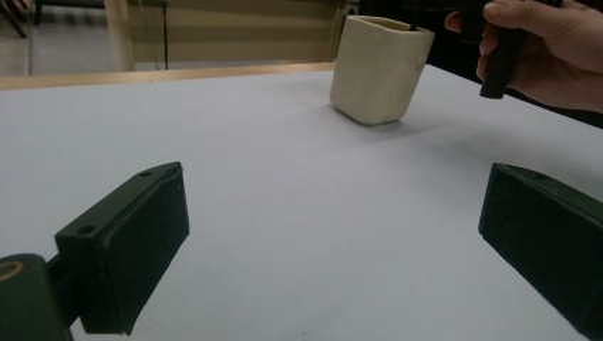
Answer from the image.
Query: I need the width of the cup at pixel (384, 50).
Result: 9.7 centimetres
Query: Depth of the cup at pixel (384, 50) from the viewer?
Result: 31.5 centimetres
